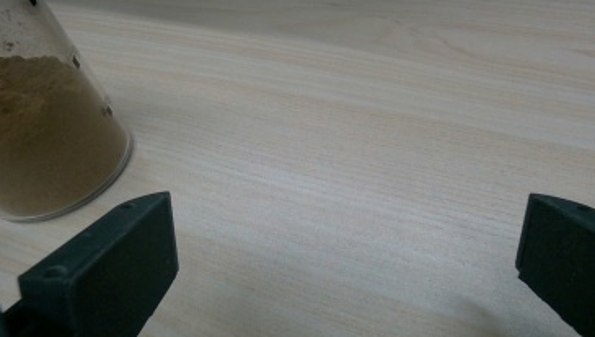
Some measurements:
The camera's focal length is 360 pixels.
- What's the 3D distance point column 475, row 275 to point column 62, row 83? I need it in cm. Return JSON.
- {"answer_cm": 19}
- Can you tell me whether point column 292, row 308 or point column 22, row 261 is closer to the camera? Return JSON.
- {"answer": "point column 292, row 308"}
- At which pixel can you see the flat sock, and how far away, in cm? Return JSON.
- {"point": null, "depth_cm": null}
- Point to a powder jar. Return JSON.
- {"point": [38, 131]}
